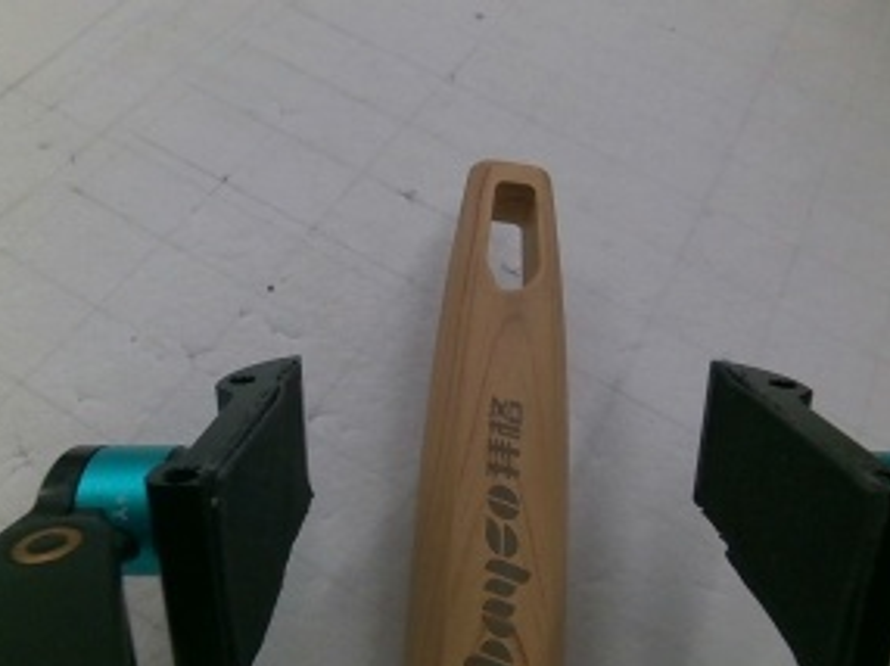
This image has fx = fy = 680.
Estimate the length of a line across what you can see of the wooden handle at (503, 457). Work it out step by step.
True size ≈ 2.1 cm
Edges: (425, 452), (565, 461)
Size in pixels = √((565 - 425)² + (461 - 452)²) = 140 px
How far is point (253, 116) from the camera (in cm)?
15.9
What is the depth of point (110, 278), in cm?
13.4
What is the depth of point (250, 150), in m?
0.154
